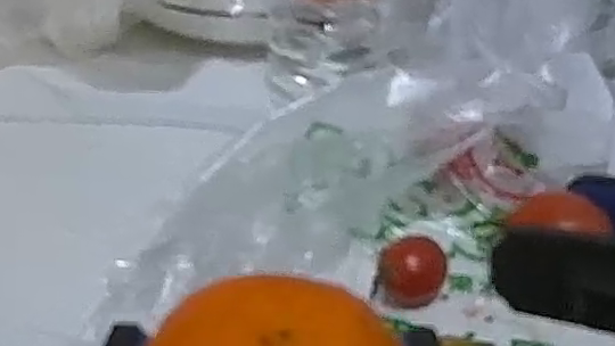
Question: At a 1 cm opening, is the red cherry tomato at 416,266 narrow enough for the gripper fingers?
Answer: nope

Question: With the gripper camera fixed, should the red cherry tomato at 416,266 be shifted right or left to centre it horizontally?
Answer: left

